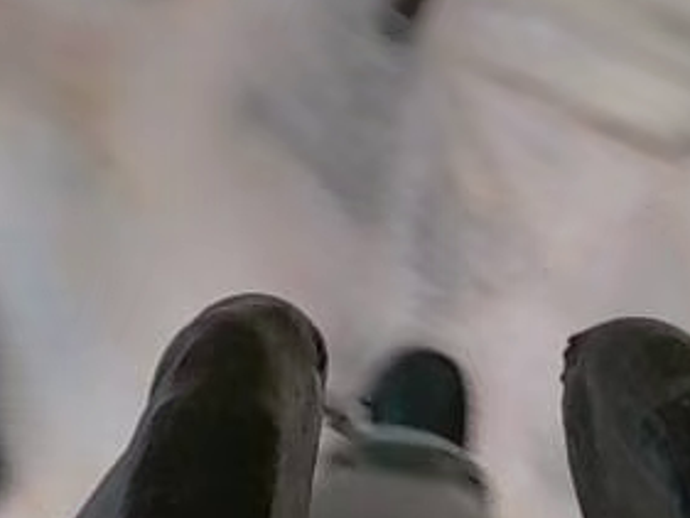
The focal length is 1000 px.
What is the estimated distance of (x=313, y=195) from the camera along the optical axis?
644 mm

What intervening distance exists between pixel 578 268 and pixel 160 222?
27.3 cm

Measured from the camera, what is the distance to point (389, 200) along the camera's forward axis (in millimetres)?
644

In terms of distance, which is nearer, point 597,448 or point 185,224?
point 597,448

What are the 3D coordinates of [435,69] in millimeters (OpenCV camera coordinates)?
(57, -122, 640)

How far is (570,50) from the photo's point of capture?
639 millimetres

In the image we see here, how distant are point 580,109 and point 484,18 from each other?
8.5cm

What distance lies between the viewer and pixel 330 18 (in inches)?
25.16

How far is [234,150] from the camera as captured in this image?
643 millimetres

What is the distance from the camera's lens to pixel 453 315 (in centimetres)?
64.6

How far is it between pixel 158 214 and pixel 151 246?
21 millimetres

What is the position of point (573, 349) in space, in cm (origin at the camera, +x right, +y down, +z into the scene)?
(2.4, 0.9, 10.3)

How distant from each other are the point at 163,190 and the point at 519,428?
0.279 meters

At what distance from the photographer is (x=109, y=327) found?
646mm

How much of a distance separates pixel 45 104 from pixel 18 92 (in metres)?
0.018

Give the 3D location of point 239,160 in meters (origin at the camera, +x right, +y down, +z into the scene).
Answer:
(-0.070, -0.064, 0.643)

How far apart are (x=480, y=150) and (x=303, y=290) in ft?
0.481

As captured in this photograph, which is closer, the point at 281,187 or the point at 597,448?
the point at 597,448

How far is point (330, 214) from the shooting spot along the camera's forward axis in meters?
0.644

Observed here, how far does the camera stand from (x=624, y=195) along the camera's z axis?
2.109 ft
